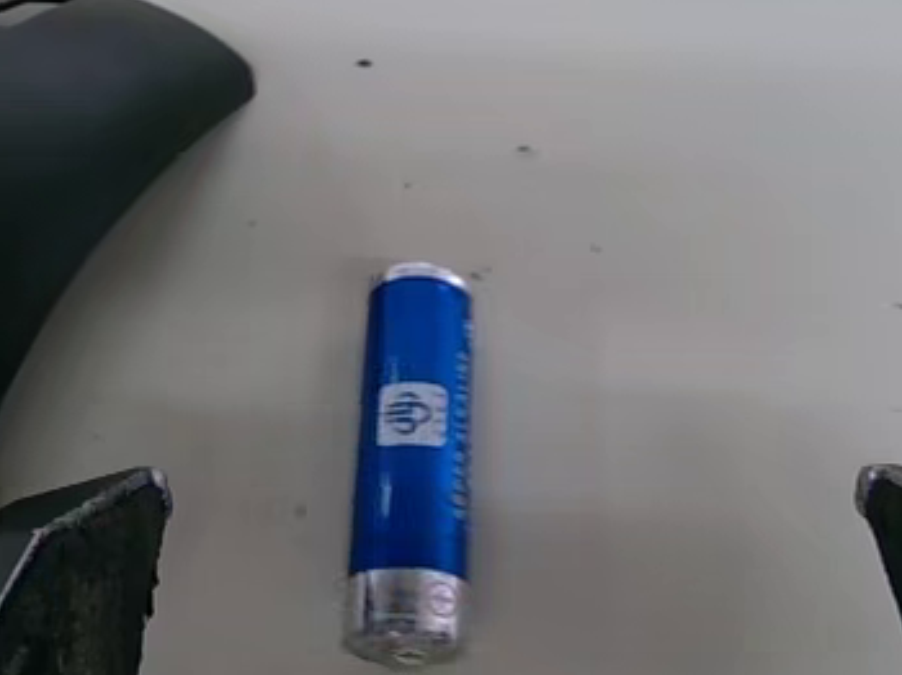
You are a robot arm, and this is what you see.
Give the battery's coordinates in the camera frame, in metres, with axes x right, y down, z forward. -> 0.001, 0.003, 0.121
